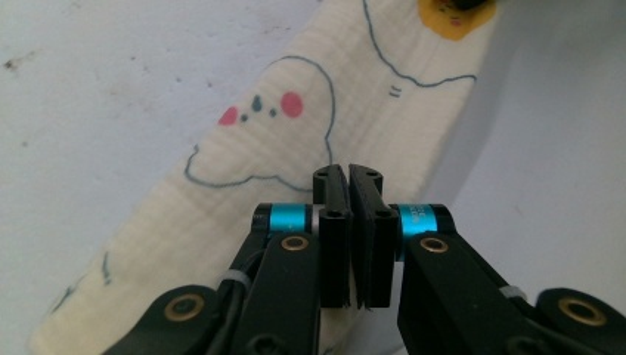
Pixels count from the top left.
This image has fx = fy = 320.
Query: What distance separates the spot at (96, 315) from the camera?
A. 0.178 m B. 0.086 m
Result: B. 0.086 m
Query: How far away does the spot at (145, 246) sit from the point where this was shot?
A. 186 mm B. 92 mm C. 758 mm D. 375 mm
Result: B. 92 mm
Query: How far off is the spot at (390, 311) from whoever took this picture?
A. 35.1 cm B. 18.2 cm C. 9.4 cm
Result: C. 9.4 cm
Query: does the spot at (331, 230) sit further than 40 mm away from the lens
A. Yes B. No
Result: A. Yes
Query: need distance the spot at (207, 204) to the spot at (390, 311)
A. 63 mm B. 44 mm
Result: A. 63 mm
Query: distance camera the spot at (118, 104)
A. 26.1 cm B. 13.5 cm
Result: B. 13.5 cm
